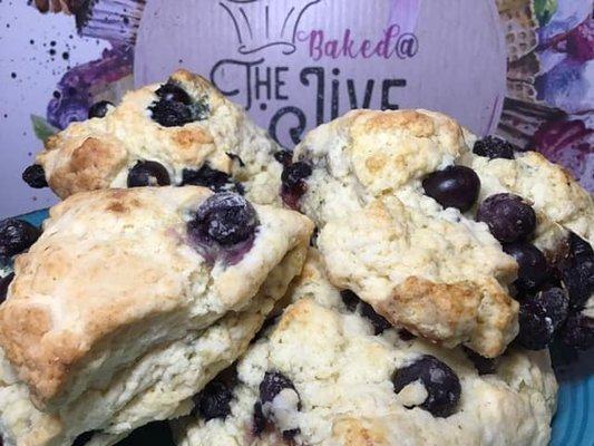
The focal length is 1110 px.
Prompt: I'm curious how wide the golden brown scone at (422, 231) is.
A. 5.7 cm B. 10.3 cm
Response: A

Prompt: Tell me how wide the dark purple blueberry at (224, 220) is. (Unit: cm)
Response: 1.5 cm

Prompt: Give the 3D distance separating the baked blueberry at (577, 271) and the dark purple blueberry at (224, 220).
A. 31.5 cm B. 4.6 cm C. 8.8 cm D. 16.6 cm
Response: C

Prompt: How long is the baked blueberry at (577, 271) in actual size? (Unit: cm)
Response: 1.7 cm

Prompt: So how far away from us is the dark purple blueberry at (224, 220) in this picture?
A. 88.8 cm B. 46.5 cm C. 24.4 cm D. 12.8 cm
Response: C

